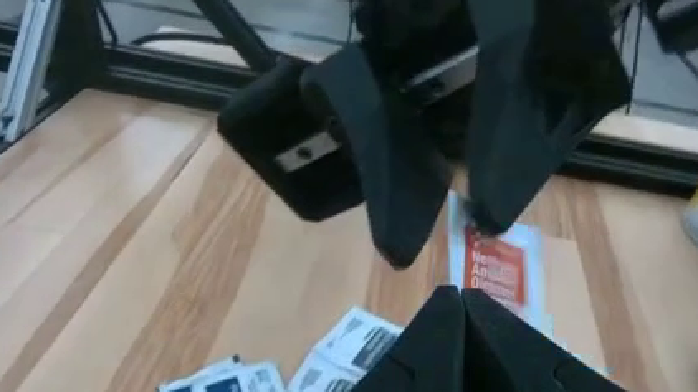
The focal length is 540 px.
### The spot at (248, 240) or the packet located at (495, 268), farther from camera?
spot at (248, 240)

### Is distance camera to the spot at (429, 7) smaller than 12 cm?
Nope.

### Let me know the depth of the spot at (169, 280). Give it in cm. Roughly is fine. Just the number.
39

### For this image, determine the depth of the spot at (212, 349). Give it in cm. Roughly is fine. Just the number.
34

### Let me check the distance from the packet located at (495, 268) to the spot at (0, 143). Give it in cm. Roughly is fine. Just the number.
50

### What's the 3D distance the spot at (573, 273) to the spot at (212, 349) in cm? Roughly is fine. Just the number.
29

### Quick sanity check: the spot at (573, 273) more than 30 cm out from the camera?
Yep.

